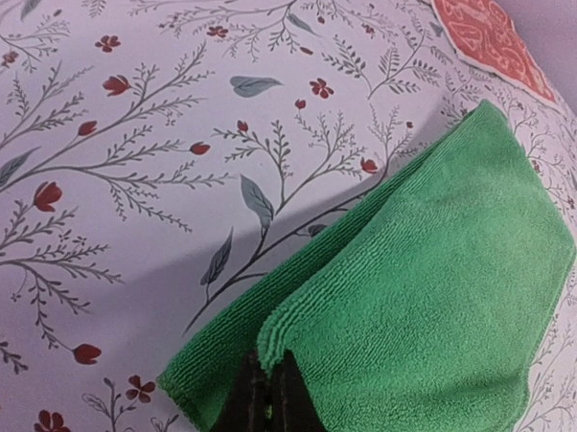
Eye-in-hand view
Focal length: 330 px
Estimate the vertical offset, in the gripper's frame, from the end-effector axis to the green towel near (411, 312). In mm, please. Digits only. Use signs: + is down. 22
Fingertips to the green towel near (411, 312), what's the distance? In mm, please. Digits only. 81
